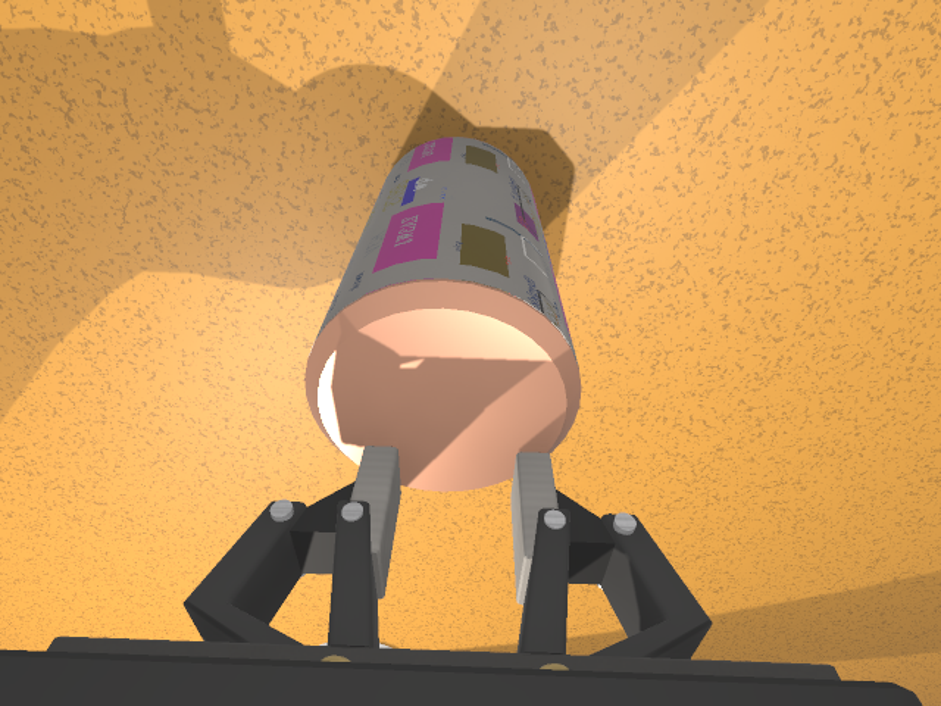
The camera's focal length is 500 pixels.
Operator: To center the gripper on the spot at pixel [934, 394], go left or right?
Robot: Compared with the jaws, the spot at pixel [934, 394] is off to the right.
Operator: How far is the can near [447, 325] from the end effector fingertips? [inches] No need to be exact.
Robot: Measured from the fingertips, the can near [447, 325] is 2 in away.
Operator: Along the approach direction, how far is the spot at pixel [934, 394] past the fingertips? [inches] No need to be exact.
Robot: The approach-axis offset between the TCP and the spot at pixel [934, 394] is 5 in.
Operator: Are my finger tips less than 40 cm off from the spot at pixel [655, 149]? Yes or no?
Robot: Yes
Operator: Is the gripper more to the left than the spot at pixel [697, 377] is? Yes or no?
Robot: Yes
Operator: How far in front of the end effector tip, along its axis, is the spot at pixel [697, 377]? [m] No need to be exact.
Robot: The approach depth from the fingertips to the spot at pixel [697, 377] is about 0.13 m.
